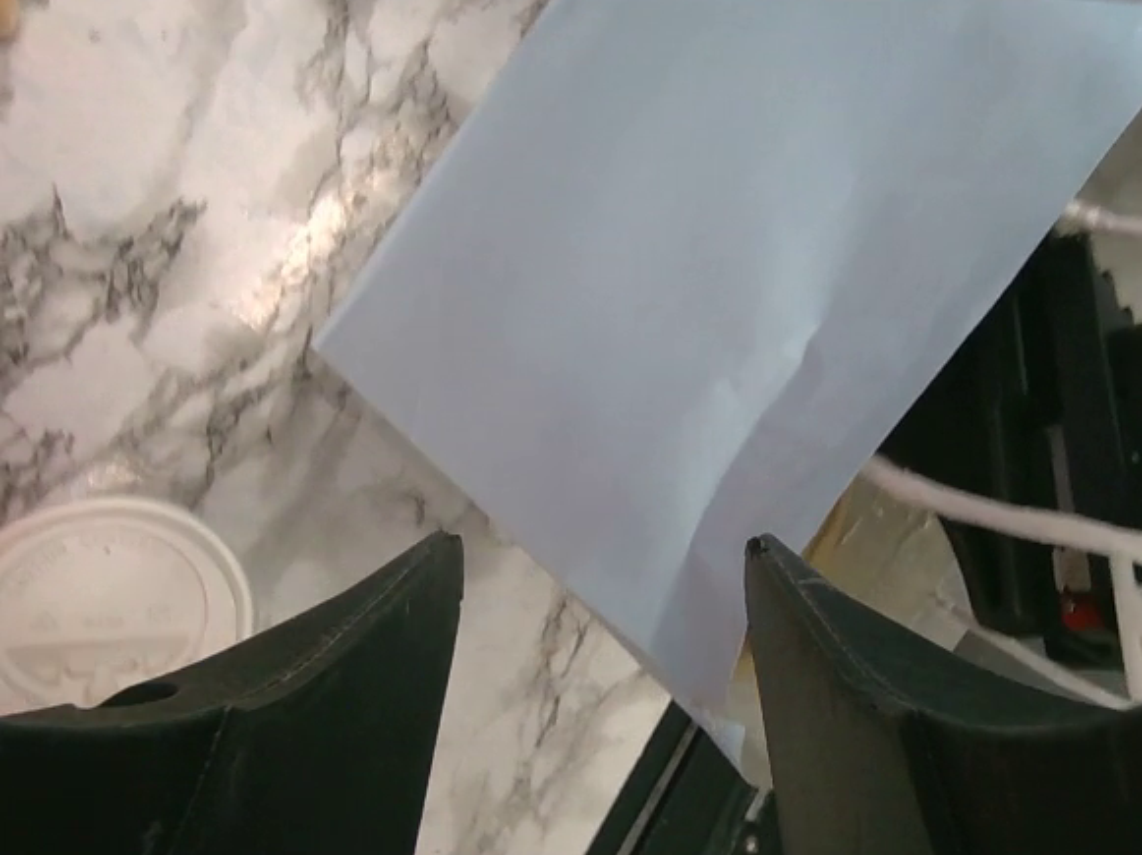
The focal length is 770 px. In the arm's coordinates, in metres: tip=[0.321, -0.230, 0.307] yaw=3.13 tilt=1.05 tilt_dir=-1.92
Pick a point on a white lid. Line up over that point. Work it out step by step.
White lid: at (124, 590)
Spot straight below the gripper: (349, 527)
Offset right in the image ≈ -0.090 m
Offset up in the image ≈ -0.018 m
Image right, in the arm's axes = (cos(yaw), sin(yaw)) = (cos(3.13), sin(3.13)) = (-1.000, 0.012)
Image up, in the arm's axes = (-sin(yaw), cos(yaw)) = (-0.012, -1.000)
Move = offset right · image right + offset up · image up = -0.090 · (-1.000, 0.012) + (-0.018) · (-0.012, -1.000) = (0.090, 0.017) m
Target = tip + move = (0.321, -0.230) + (0.090, 0.017) = (0.411, -0.213) m
Length of the move = √(0.090² + 0.017²) = 0.092 m
Lined up to begin with (within 0.02 m)? 0.092 ≥ 0.02, so no
